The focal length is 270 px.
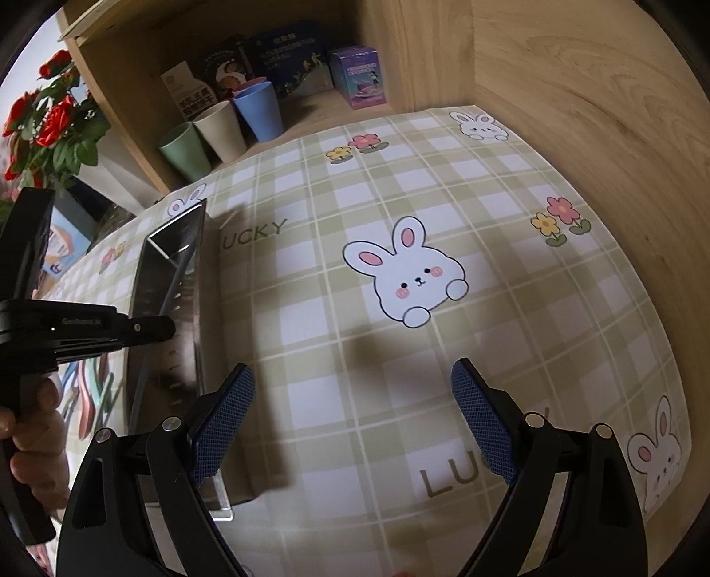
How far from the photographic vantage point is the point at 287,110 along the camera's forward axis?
0.489 meters

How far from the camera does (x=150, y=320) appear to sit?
0.162 m

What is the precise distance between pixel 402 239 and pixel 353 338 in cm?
9.3

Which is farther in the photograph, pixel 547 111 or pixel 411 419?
pixel 547 111

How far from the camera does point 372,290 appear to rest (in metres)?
0.203

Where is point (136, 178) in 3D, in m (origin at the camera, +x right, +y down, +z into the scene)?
(-0.378, -0.205, 0.342)

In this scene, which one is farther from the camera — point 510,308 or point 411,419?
point 510,308

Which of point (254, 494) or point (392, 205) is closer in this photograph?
point (254, 494)

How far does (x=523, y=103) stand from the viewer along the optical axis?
0.239 meters

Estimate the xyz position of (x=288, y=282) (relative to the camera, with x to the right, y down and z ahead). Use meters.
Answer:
(-0.051, -0.010, 0.222)

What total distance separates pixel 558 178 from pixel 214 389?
0.390 m

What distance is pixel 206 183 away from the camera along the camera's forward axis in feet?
1.159

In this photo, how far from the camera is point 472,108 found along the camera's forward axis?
1.087 feet

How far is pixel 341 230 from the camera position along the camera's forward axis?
240 millimetres

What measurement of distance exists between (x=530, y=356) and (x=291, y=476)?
176 millimetres

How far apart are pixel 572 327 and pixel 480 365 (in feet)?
0.273

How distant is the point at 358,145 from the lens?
1.025 ft
